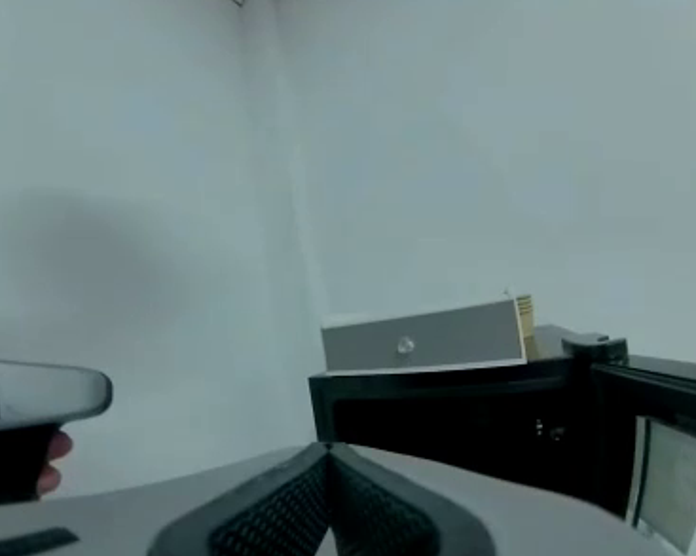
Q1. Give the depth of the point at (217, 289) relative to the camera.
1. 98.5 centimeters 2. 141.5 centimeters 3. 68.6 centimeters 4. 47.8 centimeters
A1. 3

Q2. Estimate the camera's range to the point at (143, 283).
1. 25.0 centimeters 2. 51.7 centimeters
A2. 2

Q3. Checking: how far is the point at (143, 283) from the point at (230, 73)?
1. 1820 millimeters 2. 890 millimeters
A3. 2

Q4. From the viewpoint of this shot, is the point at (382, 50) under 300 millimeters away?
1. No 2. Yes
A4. 1

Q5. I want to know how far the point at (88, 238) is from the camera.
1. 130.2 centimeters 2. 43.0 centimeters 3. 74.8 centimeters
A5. 2

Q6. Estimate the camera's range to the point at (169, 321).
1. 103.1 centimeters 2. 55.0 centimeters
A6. 2

